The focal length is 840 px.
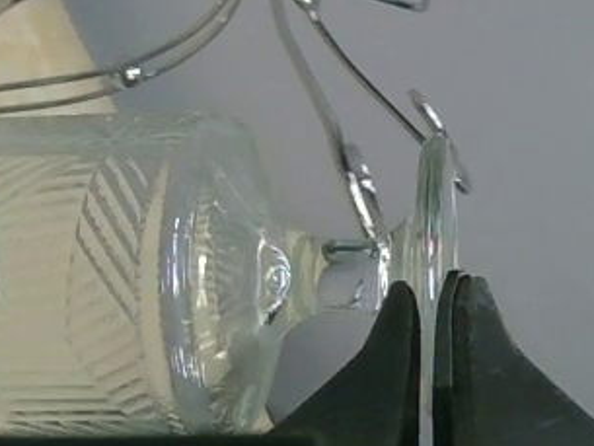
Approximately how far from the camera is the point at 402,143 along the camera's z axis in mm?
783

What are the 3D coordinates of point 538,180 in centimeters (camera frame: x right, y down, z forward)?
(22.3, -3.9, 75.4)

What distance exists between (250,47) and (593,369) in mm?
452

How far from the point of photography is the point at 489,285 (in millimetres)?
802

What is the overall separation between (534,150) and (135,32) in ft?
1.297

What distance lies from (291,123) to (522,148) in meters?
0.221

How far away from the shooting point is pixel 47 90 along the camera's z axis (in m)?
0.705

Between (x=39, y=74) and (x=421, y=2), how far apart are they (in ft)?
1.056

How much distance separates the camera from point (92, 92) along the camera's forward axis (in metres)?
0.756

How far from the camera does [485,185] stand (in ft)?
2.534

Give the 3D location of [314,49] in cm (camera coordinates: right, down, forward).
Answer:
(1.8, -16.1, 78.2)

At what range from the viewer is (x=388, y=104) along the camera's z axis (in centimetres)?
77.3

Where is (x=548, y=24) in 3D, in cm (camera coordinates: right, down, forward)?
(22.0, -17.4, 70.7)

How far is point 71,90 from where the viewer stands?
2.402 feet

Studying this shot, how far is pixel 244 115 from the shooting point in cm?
82.2

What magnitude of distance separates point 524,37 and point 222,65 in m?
0.285

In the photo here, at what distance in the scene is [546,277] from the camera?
0.782m
